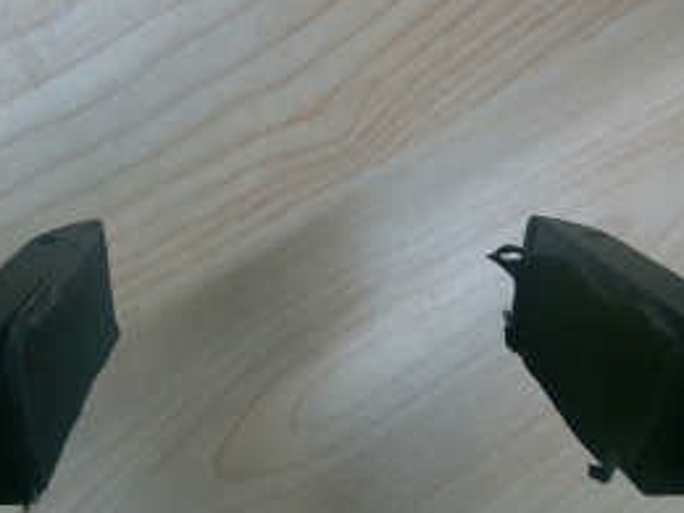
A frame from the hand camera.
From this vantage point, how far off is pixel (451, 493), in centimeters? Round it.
15 centimeters
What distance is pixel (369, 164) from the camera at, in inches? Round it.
6 inches
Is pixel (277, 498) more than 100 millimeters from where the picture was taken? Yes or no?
yes
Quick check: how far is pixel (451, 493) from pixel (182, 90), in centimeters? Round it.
12 centimeters
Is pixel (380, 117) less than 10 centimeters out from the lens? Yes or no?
no
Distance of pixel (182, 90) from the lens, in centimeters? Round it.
13 centimeters
